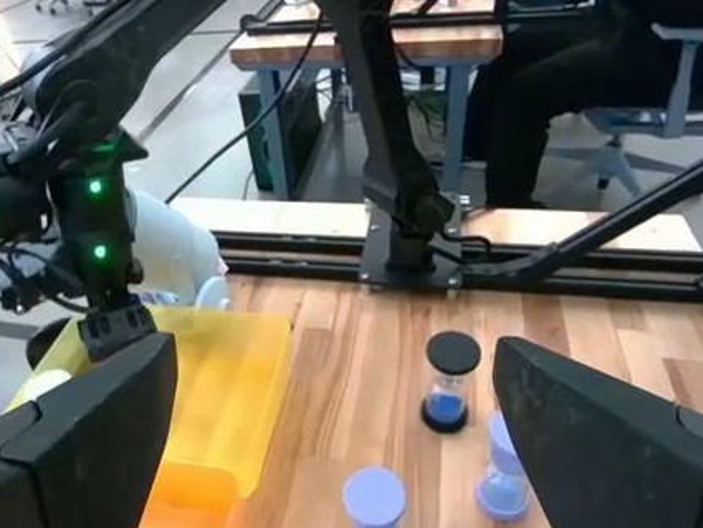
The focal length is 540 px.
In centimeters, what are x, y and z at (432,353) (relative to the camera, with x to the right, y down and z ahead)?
(7.0, 7.9, 48.1)

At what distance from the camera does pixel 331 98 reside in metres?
2.820

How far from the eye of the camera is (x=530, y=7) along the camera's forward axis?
1829 millimetres

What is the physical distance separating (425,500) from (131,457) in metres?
0.448

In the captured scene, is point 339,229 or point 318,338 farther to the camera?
point 339,229

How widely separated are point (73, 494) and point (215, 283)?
0.577 metres

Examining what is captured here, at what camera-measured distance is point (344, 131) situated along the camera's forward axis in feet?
9.076

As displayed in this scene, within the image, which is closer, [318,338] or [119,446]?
[119,446]

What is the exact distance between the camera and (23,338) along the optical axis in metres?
1.881

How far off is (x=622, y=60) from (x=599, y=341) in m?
1.362

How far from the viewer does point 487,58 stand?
1.566 metres

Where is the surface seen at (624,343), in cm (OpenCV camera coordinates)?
(29.4, 8.7, 61.4)

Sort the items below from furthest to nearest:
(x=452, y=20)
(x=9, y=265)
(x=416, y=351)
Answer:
(x=452, y=20), (x=416, y=351), (x=9, y=265)

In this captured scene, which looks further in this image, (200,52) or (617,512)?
(200,52)

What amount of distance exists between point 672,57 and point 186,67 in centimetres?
342.7

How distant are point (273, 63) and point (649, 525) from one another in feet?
5.551

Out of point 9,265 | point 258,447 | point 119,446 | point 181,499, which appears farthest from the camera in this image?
point 258,447

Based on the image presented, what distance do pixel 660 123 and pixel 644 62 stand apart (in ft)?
0.739

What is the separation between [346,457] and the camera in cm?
51.2

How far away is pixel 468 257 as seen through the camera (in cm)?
71.3

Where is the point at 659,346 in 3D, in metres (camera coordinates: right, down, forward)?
(0.326, 0.089, 0.608)

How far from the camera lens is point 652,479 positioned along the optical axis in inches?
2.82

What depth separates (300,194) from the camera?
2275 mm
